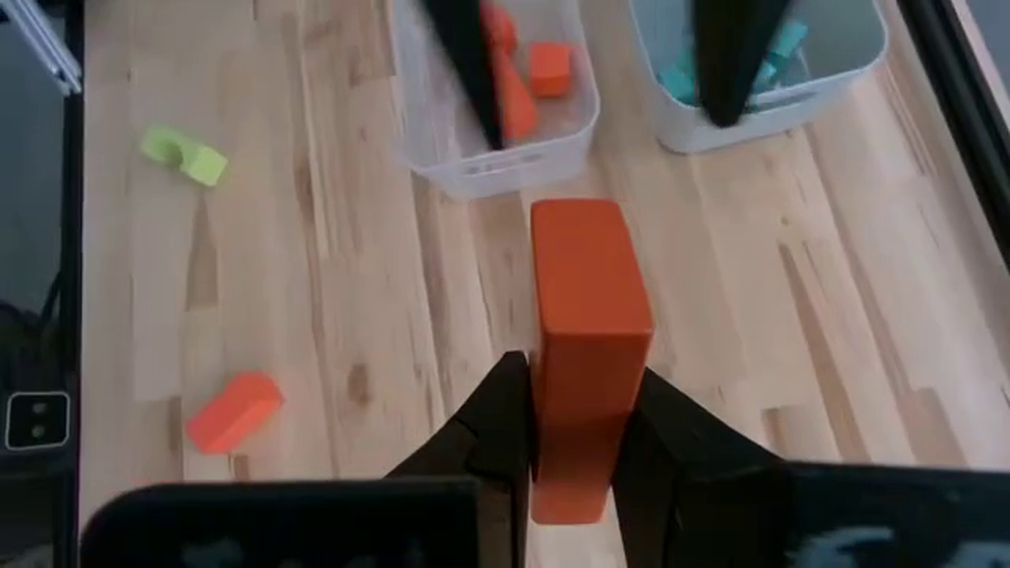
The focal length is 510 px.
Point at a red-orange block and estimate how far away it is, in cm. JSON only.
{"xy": [591, 286], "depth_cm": 7.0}
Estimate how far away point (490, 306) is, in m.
0.400
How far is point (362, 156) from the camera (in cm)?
44.2
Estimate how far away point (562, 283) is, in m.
0.070
